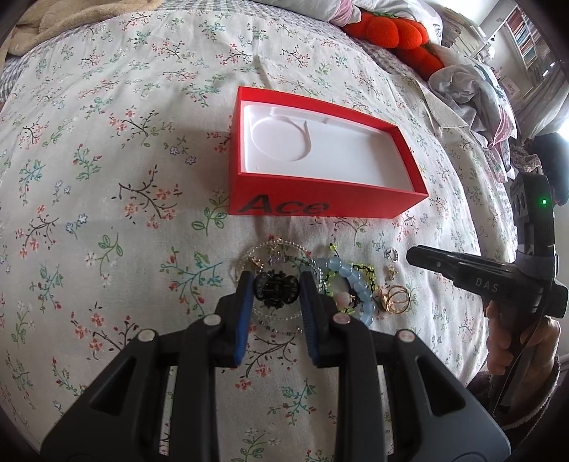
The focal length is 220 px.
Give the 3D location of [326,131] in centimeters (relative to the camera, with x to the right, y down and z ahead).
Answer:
(4.8, -8.7, 19.0)

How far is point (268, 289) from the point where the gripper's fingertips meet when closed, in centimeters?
0.8

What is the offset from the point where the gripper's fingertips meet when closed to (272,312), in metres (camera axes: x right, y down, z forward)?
(-0.002, 0.032, 0.025)

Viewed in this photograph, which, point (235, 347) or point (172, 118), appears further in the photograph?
point (172, 118)

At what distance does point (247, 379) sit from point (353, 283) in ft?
0.374

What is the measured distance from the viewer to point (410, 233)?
229mm

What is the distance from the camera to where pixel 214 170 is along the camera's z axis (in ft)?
0.597

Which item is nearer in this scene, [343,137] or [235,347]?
[235,347]

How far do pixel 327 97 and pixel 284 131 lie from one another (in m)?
0.152

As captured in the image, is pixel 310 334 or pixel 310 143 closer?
pixel 310 334

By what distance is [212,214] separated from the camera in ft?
0.547

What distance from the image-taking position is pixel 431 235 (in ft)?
0.786

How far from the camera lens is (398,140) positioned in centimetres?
20.2

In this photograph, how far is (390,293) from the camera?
187 mm

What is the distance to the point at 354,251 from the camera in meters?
0.189

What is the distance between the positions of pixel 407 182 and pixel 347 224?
0.257 ft

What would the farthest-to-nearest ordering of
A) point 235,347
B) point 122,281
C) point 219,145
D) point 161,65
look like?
point 161,65, point 219,145, point 122,281, point 235,347

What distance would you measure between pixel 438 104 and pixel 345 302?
1.886ft

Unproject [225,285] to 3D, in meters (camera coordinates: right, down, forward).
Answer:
(-0.035, 0.044, 0.152)

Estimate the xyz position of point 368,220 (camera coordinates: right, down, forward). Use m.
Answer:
(0.095, -0.004, 0.208)

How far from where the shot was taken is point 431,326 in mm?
186

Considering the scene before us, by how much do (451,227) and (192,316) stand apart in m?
0.373

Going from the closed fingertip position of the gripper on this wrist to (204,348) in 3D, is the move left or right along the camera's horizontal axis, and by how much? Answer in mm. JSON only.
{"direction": "left", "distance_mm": 24}

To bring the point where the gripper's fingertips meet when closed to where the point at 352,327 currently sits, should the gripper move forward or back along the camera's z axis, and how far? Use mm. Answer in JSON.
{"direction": "back", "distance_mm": 60}

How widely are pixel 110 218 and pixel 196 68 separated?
0.816ft

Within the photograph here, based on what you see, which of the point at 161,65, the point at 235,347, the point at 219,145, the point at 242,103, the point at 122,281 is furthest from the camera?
the point at 161,65

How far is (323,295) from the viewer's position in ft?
0.313
